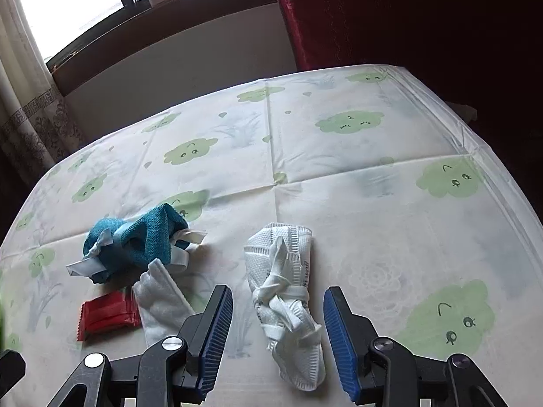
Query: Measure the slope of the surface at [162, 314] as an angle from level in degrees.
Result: 39
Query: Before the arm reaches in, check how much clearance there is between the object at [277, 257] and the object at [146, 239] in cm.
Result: 5
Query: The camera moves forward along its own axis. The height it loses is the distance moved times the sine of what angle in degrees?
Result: 45
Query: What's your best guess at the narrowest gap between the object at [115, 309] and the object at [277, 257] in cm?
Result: 9
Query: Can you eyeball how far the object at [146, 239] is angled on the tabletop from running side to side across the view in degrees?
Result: 2
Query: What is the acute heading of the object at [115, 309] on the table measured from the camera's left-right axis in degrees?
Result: 17
